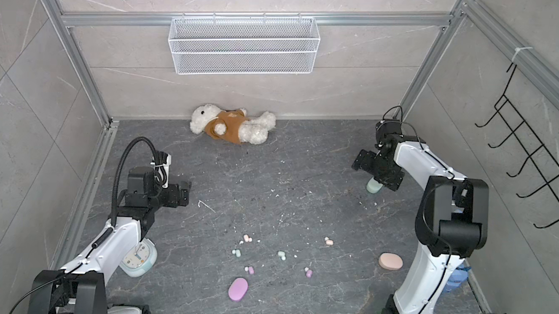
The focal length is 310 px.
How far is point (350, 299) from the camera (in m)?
0.813
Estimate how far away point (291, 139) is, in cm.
117.0
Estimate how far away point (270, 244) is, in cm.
90.5
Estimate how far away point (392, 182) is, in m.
0.880
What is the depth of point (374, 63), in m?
1.079
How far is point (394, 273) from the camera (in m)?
0.856
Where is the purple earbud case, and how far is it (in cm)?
(238, 288), 80.8 cm
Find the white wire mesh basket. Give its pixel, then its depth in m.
(211, 49), 0.958 m
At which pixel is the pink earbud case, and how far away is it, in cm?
(387, 260), 85.6 cm
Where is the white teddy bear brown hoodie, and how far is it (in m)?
(234, 124), 1.092 m
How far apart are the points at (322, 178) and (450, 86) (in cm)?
50.4
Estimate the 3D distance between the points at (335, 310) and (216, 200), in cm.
45.7
